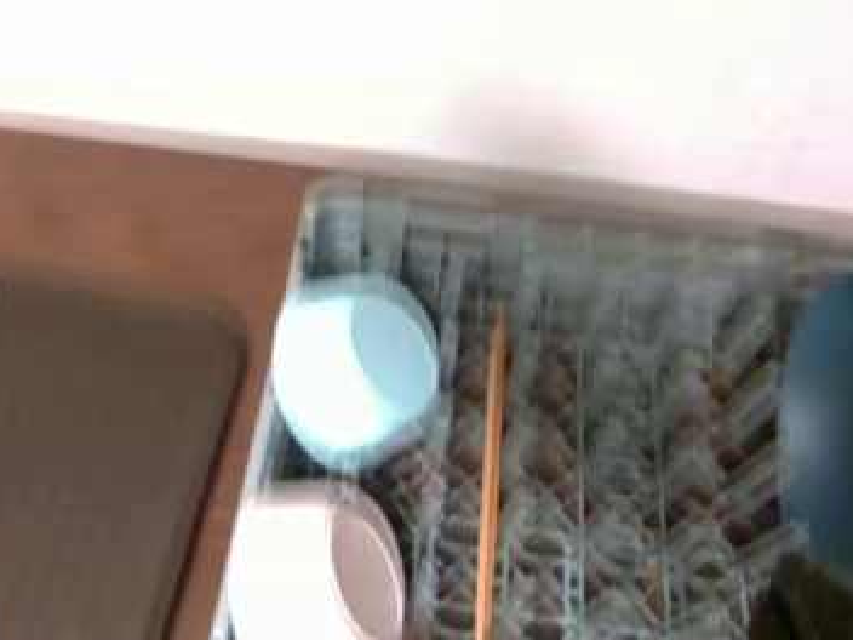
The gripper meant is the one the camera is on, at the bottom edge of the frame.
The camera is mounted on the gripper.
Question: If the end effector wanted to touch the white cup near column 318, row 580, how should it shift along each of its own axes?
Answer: left by 0.8 inches, down by 8.3 inches, forward by 9.6 inches

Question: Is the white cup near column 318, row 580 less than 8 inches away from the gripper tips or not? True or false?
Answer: false

